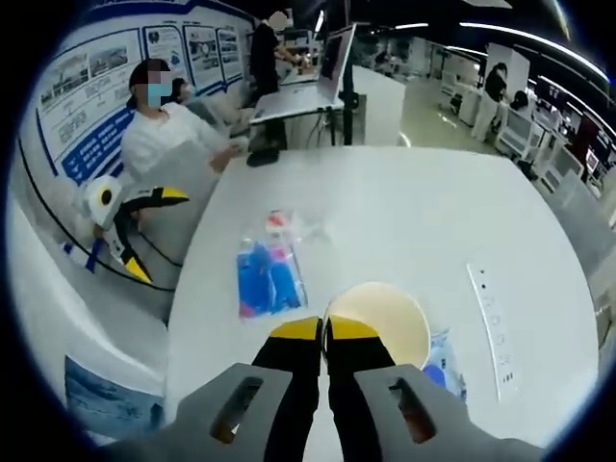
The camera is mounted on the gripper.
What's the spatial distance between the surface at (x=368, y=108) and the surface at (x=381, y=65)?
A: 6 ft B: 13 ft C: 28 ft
B
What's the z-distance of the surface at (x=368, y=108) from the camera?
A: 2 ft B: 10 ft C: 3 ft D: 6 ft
D
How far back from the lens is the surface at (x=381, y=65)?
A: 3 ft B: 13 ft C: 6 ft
B
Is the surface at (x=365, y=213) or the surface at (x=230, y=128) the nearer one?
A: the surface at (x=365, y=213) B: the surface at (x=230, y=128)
A
